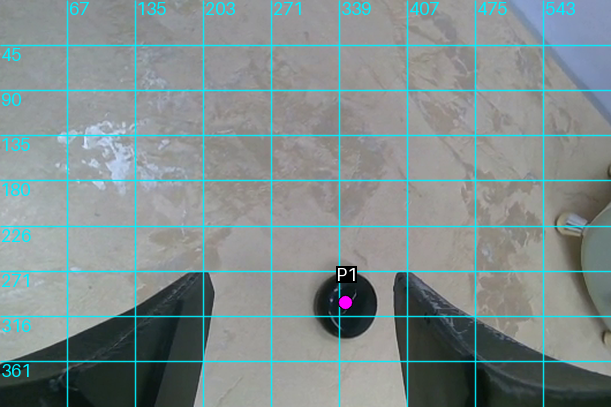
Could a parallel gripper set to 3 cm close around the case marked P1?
no

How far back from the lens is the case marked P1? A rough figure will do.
It's roughly 33 cm from the lens.

